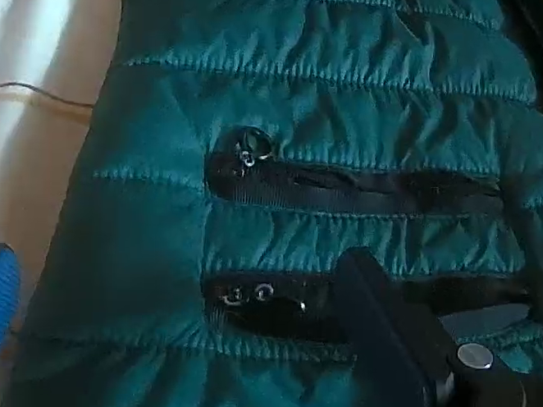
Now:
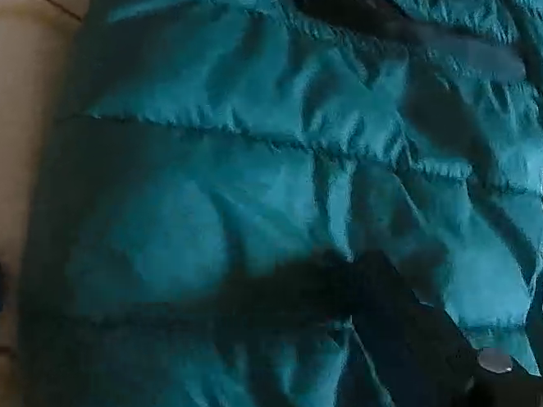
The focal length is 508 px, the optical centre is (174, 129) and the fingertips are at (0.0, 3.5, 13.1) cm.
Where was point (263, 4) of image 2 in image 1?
[185, 335]
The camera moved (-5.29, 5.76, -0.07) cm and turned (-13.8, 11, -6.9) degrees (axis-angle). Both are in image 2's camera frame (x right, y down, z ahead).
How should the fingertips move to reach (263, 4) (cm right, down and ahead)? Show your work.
Match in image 1: (185, 335)
Lens distortion: too large to triangulate
Depth by eye ≈ 13.7 cm
Right of the camera ≈ 2.5 cm
Down from the camera ≈ -3.5 cm
Offset = (right, down, depth) - fingertips = (2.5, -3.5, 13.7) - (0.0, 3.5, 13.1) = (2.5, -7.0, 0.6) cm
If I closed now, would that point be between the fingertips? no
